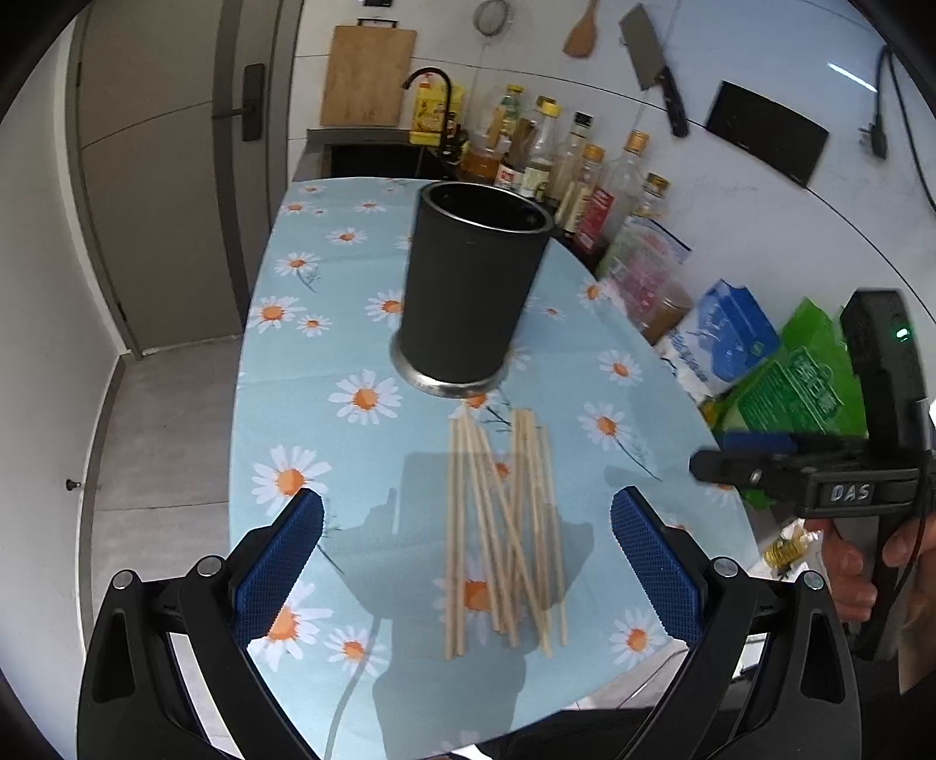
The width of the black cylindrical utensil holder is 97 mm.
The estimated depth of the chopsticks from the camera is 256 mm.
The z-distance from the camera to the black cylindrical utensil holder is 249 mm.
